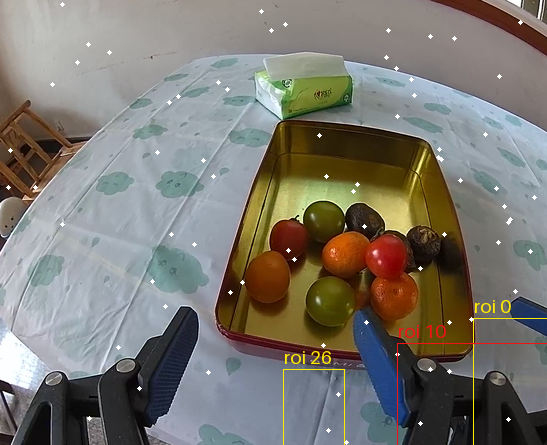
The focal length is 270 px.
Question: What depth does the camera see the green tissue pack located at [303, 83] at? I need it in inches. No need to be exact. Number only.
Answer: 14

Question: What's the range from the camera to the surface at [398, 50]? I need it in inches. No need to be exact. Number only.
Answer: 26

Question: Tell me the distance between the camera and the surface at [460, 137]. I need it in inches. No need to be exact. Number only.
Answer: 14

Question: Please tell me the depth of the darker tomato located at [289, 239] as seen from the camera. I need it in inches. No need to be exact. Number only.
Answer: 9

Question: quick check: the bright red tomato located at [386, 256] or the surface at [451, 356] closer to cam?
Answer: surface at [451, 356]

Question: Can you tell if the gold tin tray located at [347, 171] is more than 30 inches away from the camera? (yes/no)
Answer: No.

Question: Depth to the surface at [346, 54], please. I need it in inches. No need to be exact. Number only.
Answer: 29

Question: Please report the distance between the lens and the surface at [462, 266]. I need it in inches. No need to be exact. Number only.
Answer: 7

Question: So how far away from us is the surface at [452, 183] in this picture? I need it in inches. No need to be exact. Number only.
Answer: 11

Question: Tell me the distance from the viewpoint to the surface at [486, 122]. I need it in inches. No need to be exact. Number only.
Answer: 16

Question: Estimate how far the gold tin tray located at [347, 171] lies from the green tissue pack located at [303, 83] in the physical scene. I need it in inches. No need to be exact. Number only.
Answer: 6

